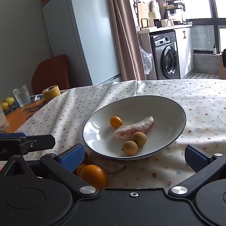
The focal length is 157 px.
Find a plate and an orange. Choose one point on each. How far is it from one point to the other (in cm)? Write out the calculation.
Plate: at (171, 107), depth ≈ 33.3 cm
Orange: at (94, 176), depth ≈ 20.3 cm
Gap across the image ≈ 16.9 cm
Depth gap = 33.3 - 20.3 = 13.0 cm
Distance = sqrt(gap across the image^2 + depth gap^2) = sqrt(16.9^2 + 13.0^2) = 21.3 cm
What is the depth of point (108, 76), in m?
1.271
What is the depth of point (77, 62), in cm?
113.0
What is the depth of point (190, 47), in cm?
247.1
